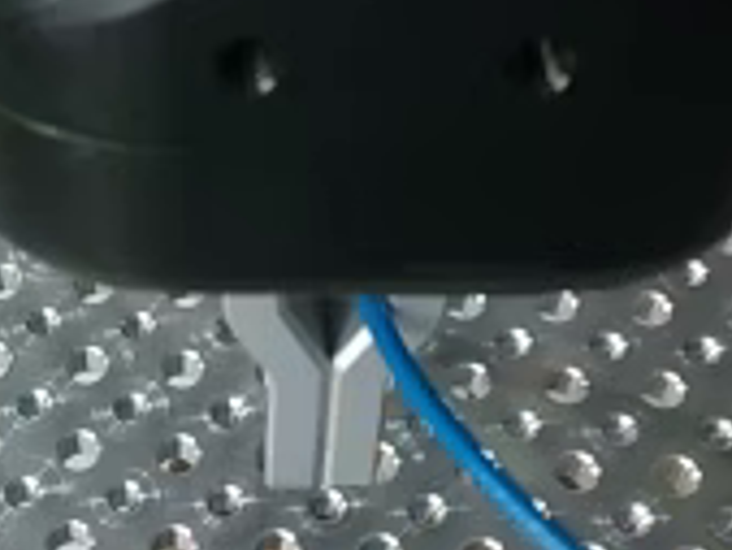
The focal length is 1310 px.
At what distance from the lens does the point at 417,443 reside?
0.27 meters

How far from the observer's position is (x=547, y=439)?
27.2 cm

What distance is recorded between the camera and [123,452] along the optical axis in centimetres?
25.9

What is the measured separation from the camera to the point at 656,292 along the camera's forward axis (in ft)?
0.97

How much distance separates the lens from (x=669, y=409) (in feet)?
0.92

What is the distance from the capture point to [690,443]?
0.906ft

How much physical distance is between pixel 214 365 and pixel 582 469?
79mm

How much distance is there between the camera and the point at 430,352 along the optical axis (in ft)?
0.92

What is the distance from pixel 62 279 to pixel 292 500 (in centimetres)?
7.1

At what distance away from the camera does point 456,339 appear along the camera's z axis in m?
0.28

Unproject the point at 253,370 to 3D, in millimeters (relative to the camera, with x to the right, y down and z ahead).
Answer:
(-23, 20, 273)

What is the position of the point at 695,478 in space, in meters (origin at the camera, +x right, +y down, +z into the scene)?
(0.066, 0.041, 0.272)

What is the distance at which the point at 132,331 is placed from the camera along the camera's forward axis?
0.28 m

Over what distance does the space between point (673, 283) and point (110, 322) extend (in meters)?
0.12

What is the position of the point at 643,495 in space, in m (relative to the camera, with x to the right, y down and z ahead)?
(0.055, 0.044, 0.268)
